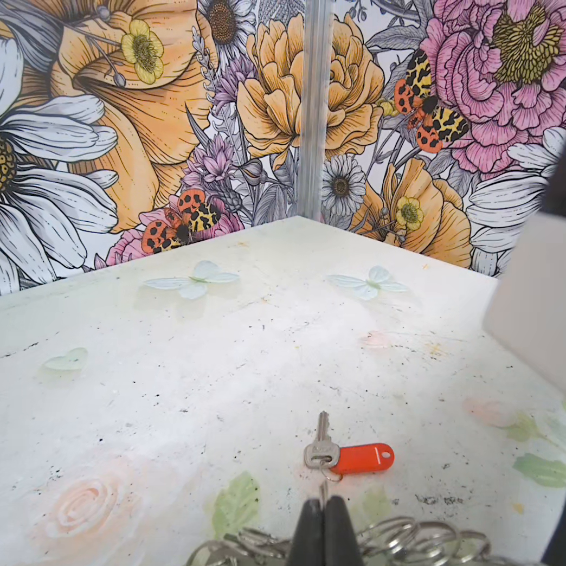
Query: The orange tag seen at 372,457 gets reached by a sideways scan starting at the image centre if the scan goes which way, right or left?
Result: right
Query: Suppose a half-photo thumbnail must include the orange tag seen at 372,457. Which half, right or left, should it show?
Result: right
